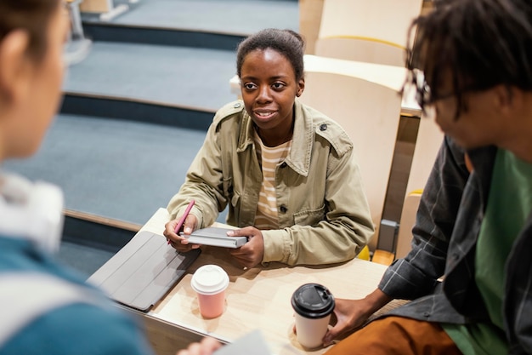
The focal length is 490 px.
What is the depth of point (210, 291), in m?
1.009
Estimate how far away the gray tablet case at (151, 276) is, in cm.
113.8
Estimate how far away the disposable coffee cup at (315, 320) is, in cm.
93.0
